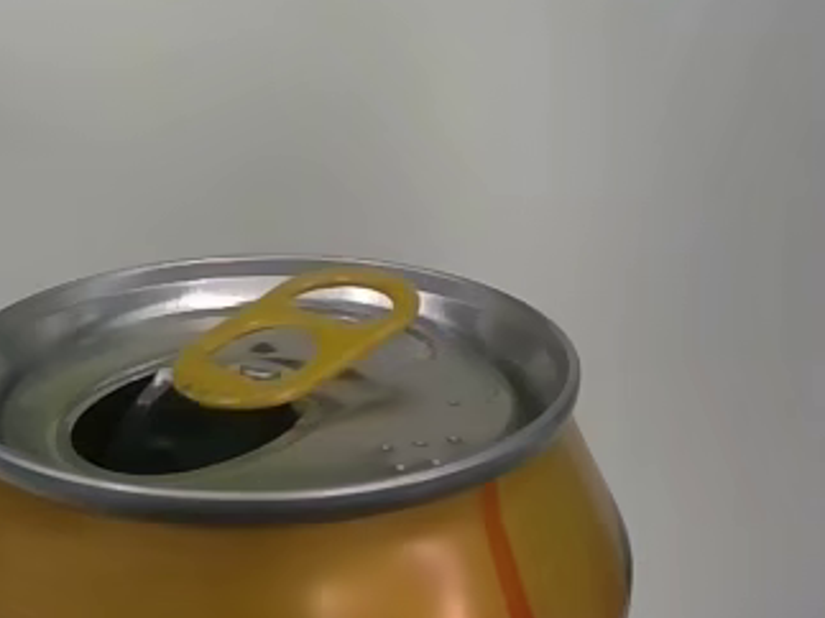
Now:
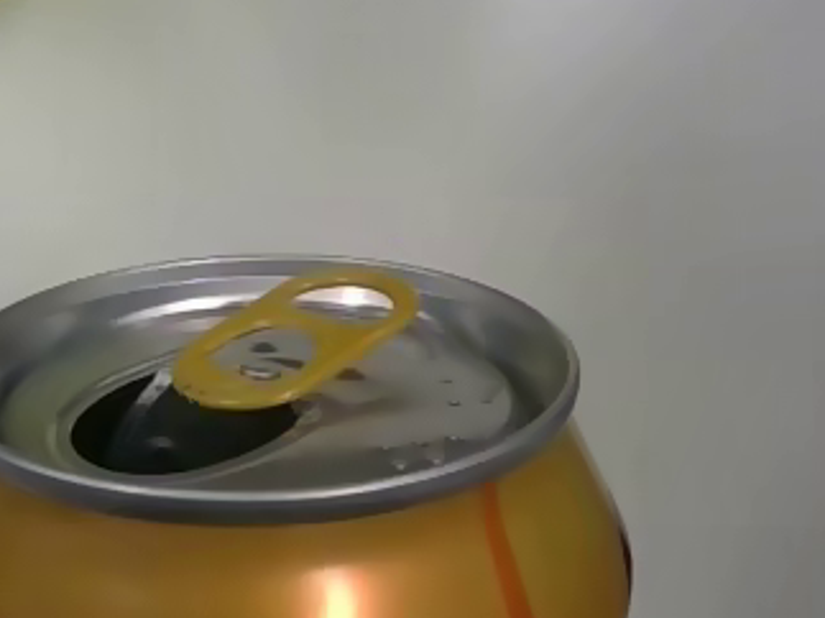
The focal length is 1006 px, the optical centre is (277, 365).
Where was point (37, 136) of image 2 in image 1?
out of view
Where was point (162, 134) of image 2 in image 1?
out of view
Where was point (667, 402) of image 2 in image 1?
out of view
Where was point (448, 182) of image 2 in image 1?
out of view
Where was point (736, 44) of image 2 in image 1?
out of view
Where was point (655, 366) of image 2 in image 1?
out of view
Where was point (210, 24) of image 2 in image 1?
out of view
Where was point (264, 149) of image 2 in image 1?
out of view
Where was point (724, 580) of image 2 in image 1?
out of view
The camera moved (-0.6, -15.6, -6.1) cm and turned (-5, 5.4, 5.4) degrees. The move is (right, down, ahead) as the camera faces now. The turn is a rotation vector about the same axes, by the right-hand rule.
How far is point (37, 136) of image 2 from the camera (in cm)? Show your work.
Same point in image 1: out of view, so can't triangulate
Depth by eye ≈ 43.8 cm
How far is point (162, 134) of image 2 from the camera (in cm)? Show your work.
Same point in image 1: out of view, so can't triangulate
Depth by eye ≈ 44.3 cm
